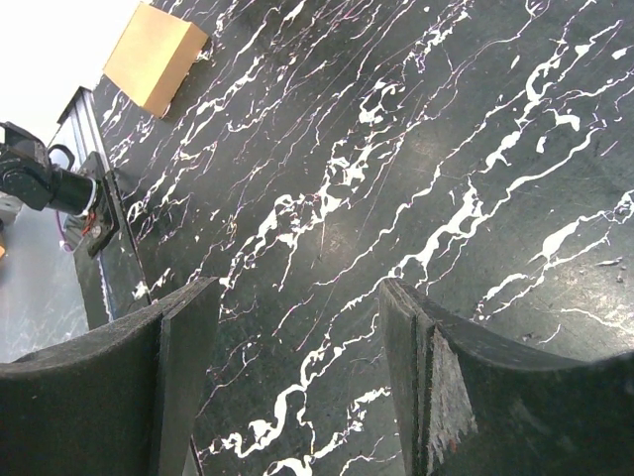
Question: How distant is pixel (19, 216) from pixel (78, 53) (centimeters)? Format: JSON
Answer: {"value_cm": 36.1}

Question: How much depth separates pixel (506, 143) from pixel (78, 53) (centimeters)? Format: JSON
Answer: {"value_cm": 45.9}

Question: Work out how far pixel (355, 157) is from the camera's viewpoint. Answer in centimeters. Format: JSON
Answer: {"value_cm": 33.4}

Question: Judging from the image, how far is pixel (506, 143) from pixel (355, 157) (centimeters)? Format: JSON
Answer: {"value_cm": 12.0}

Question: Work out whether pixel (2, 328) or pixel (161, 397) is the more distant one. Format: JSON
Answer: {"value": "pixel (2, 328)"}

Question: Is pixel (19, 216) set back farther from the camera than pixel (488, 378)? Format: JSON
Answer: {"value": true}

